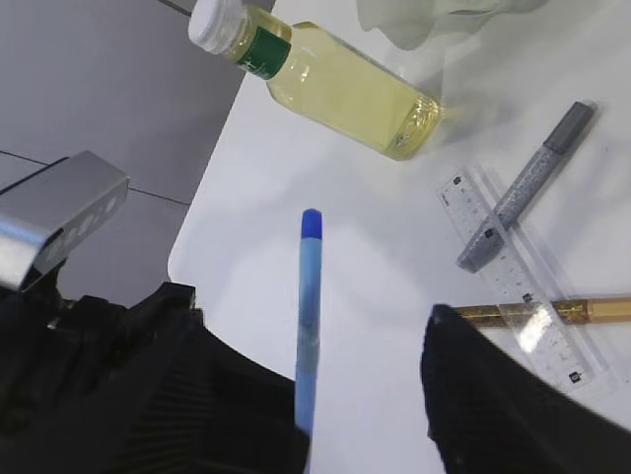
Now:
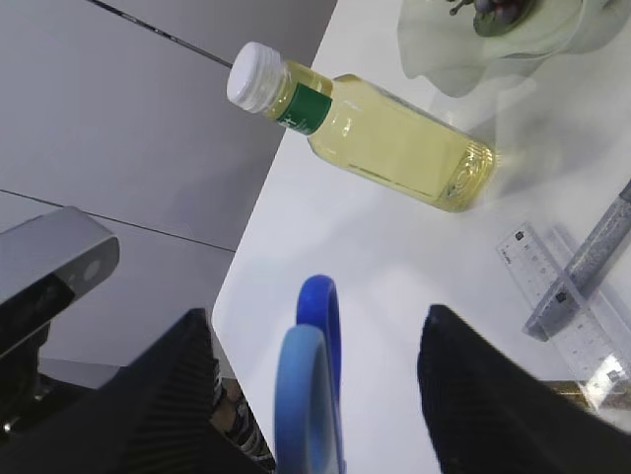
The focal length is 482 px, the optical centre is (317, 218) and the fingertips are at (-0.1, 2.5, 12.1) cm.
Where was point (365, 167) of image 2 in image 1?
[321, 114]
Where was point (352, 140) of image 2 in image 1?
[309, 87]
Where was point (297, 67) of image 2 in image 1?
[257, 12]
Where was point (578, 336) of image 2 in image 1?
[500, 266]
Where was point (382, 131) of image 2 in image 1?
[337, 79]
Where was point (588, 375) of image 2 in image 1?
[507, 299]
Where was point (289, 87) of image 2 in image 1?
[249, 30]
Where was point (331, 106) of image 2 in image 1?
[290, 51]
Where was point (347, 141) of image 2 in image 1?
[305, 88]
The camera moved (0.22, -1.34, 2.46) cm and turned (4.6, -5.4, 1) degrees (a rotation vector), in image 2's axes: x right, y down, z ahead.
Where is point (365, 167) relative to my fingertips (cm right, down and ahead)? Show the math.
In image 1: (321, 114)
Lens distortion: small
Without the rotation = (321, 114) rotated by (-4.6, 5.4, -1) degrees = (365, 153)
Disparity in y = 153 - 167 = -14 px
Pixels from centre = 153 - 218 = -65 px
Depth = (focal length · move down - pixels from centre · move ahead) / disparity = (482 · (-1.34) - (-65) · 2.46) / (-14) = (-645.88 - (-159.9)) / (-14) = -485.98 / (-14) = 34.7 cm
Right of the camera = (x - centre x) · depth / focal length = (365 - 317) · 34.7 / 482 = 3.5 cm
Down from the camera = (y - centre y) · depth / focal length = (167 - 218) · 34.7 / 482 = -3.7 cm
Offset = (right, down, depth) - fingertips = (3.5, -3.7, 34.7) - (-0.1, 2.5, 12.1) = (3.6, -6.2, 22.6) cm
Would closing now pinch that exact spot? no
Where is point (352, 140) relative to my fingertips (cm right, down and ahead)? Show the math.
In image 1: (309, 87)
Lens distortion: small
Without the rotation = (309, 87) rotated by (-4.6, 5.4, -1) degrees = (352, 127)
Disparity in y = 127 - 140 = -13 px
Pixels from centre = 127 - 218 = -91 px
Depth = (focal length · move down - pixels from centre · move ahead) / disparity = (482 · (-1.34) - (-91) · 2.46) / (-13) = (-645.88 - (-223.86)) / (-13) = -422.02 / (-13) = 32.5 cm
Right of the camera = (x - centre x) · depth / focal length = (352 - 317) · 32.5 / 482 = 2.4 cm
Down from the camera = (y - centre y) · depth / focal length = (140 - 218) · 32.5 / 482 = -5.3 cm
Offset = (right, down, depth) - fingertips = (2.4, -5.3, 32.5) - (-0.1, 2.5, 12.1) = (2.5, -7.8, 20.4) cm
Would closing now pinch that exact spot? no
